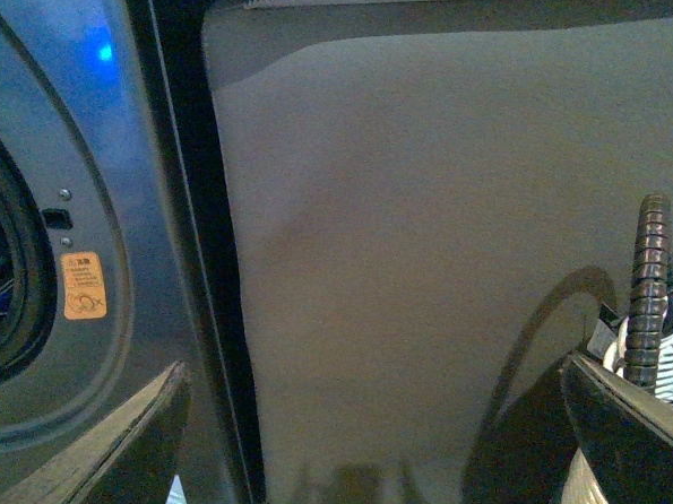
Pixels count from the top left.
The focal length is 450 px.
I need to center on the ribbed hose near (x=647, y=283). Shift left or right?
Relative to my fingers, the ribbed hose near (x=647, y=283) is on my right.
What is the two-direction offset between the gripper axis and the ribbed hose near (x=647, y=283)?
The in-plane displacement from the gripper axis to the ribbed hose near (x=647, y=283) amounts to 5.1 inches right and 1.3 inches down.
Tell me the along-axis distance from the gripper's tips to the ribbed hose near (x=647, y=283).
The forward distance from the fingertips along the gripper's axis to the ribbed hose near (x=647, y=283) is 3.4 inches.
